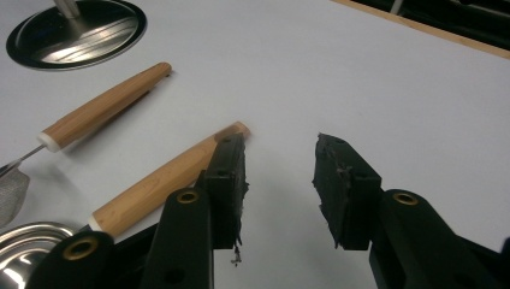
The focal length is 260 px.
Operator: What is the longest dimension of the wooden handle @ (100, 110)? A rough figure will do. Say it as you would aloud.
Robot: five inches
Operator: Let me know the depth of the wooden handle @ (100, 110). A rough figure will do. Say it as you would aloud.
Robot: eight inches
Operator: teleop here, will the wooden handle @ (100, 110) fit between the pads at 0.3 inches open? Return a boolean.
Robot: false
